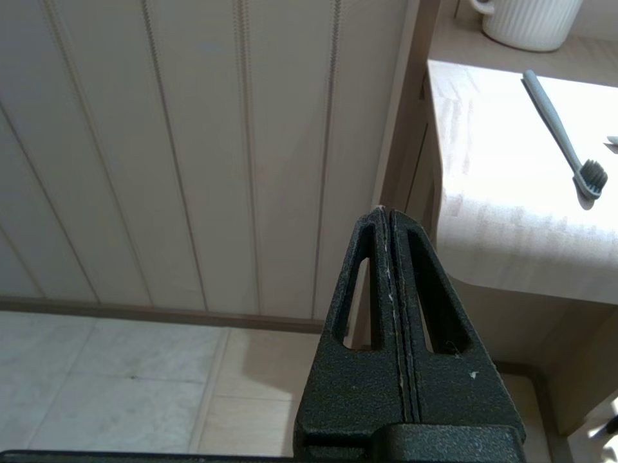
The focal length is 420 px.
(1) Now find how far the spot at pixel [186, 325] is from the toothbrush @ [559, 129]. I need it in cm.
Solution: about 104 cm
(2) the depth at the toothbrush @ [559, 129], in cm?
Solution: about 29 cm
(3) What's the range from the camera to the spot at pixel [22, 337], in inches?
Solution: about 44 in
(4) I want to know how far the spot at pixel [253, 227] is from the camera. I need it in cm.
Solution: about 85 cm
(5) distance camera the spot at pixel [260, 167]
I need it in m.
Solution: about 0.73 m
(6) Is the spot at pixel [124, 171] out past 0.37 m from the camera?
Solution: yes
